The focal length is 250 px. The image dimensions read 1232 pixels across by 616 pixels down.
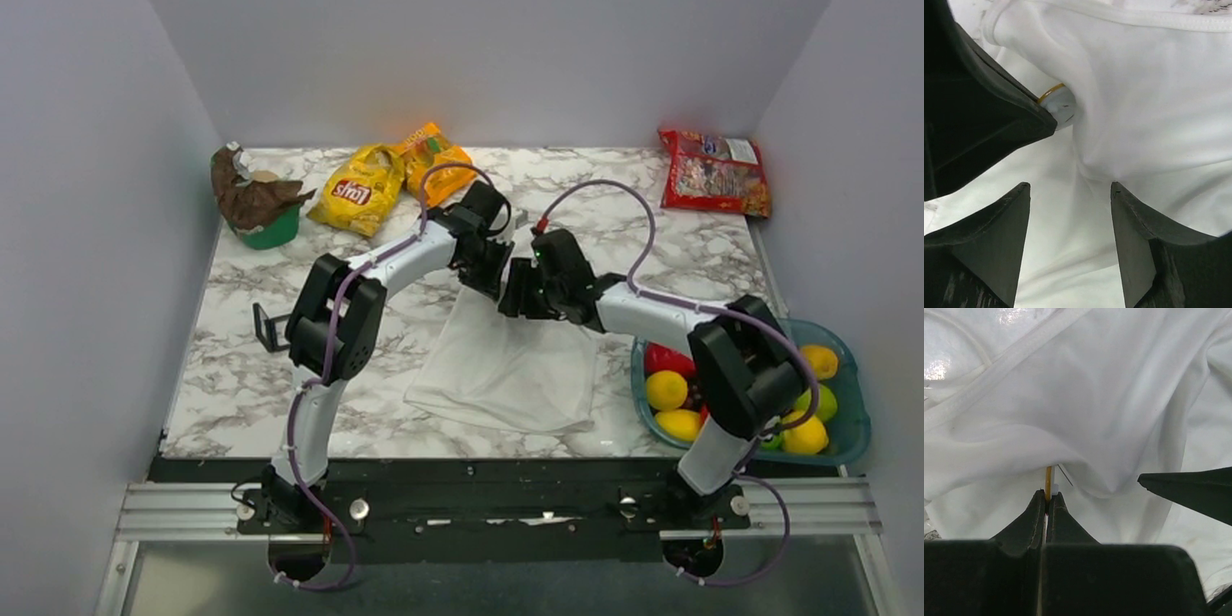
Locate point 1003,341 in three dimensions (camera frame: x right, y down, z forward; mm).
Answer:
(-40, -64, 132)

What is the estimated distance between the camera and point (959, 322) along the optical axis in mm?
121

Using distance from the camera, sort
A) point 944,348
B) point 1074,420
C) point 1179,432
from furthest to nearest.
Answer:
point 1179,432
point 1074,420
point 944,348

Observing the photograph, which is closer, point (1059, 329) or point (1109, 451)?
point (1059, 329)

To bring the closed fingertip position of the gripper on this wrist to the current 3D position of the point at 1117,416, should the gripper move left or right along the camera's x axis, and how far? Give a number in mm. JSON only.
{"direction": "right", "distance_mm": 43}

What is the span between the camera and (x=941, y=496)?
0.482ft

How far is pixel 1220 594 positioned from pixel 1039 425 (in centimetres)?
33.1

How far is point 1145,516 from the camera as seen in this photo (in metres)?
0.219

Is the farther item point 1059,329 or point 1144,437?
point 1144,437

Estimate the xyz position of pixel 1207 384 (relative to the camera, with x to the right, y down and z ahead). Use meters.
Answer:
(0.094, -0.056, 0.189)

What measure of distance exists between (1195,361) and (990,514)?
171mm

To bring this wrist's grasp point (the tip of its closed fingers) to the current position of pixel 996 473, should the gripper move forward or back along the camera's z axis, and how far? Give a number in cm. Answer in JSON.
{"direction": "back", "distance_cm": 1.9}

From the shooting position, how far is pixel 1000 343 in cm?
13.2

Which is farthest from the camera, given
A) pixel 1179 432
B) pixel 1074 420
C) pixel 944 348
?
pixel 1179 432

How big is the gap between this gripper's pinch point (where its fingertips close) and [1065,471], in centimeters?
2.8

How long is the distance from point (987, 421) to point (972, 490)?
0.047m

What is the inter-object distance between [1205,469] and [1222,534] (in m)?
0.095

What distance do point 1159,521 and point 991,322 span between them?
19.0 centimetres

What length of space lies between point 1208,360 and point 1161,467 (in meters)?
0.082

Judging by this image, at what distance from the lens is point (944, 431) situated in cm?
12.8

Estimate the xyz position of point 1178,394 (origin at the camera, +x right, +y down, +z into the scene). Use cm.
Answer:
(6.9, -4.7, 17.9)

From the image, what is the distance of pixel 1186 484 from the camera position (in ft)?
0.430

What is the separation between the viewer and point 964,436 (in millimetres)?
130

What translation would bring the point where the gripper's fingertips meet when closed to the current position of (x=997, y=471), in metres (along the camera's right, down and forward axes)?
(-0.025, -0.016, -0.020)

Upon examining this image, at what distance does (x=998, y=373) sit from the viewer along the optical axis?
135mm

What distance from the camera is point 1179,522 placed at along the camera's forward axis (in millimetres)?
239

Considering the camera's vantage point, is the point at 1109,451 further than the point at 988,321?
Yes
